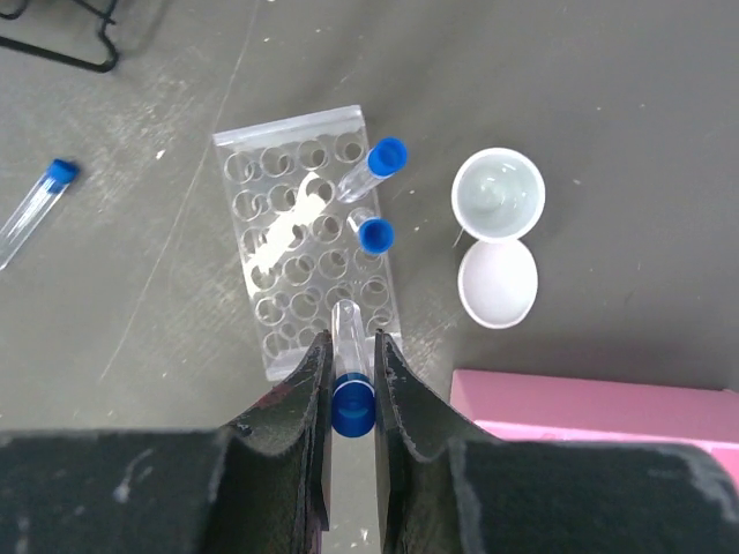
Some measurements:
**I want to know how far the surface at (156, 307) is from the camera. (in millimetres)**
279 millimetres.

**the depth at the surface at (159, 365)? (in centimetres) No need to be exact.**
29 centimetres.

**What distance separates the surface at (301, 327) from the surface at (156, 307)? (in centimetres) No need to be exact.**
10 centimetres.

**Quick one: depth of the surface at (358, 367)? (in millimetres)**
133 millimetres.

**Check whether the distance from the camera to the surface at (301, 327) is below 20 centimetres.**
No.

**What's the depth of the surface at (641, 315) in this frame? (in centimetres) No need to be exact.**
26 centimetres.

